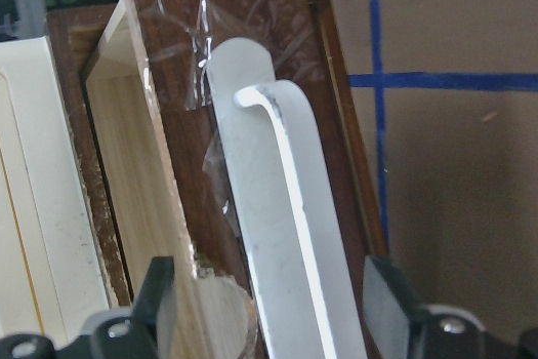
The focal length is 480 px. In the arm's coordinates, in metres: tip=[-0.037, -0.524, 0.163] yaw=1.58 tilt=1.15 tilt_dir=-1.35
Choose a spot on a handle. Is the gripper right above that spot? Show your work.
Handle: pixel (294, 248)
Spot straight below the gripper: (269, 270)
Error right in the image ≈ 0.005 m
Error up in the image ≈ 0.010 m
Image right, in the arm's axes = (cos(yaw), sin(yaw)) = (cos(1.58), sin(1.58)) = (-0.009, 1.000)
Image up, in the arm's axes = (-sin(yaw), cos(yaw)) = (-1.000, -0.009)
Move = error right × image right + error up × image up = 0.005 × (-0.009, 1.000) + 0.010 × (-1.000, -0.009) = (-0.010, 0.005) m
New position = tip + move = (-0.037, -0.524) + (-0.010, 0.005) = (-0.047, -0.519) m
Length of the move = √((-0.010)² + 0.005²) = 0.011 m
Lined up (within 0.02 m)? 0.011 < 0.02, so yes
